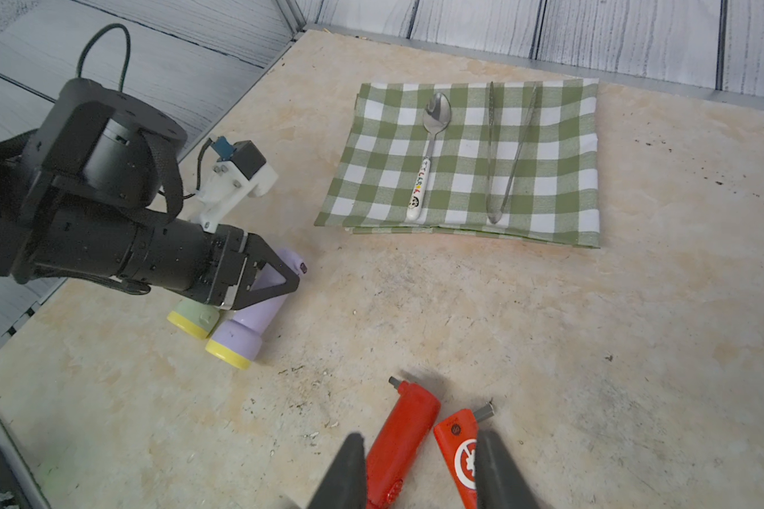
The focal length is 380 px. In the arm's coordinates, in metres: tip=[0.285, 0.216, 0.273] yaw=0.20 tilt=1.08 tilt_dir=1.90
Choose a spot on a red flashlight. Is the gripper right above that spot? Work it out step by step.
Red flashlight: at (407, 425)
Going straight down, the gripper lands at: (501, 484)
Error right in the image ≈ -0.071 m
Error up in the image ≈ 0.037 m
Image right, in the arm's axes = (cos(yaw), sin(yaw)) = (cos(0.20), sin(0.20)) = (0.980, 0.199)
Image up, in the arm's axes = (-sin(yaw), cos(yaw)) = (-0.199, 0.980)
Move = error right · image right + error up · image up = -0.071 · (0.980, 0.199) + 0.037 · (-0.199, 0.980) = (-0.077, 0.022) m
New position = tip + move = (0.285, 0.216) + (-0.077, 0.022) = (0.208, 0.238) m
Length of the move = √((-0.077)² + 0.022²) = 0.080 m
Lined up (within 0.02 m)? 0.080 ≥ 0.02, so no
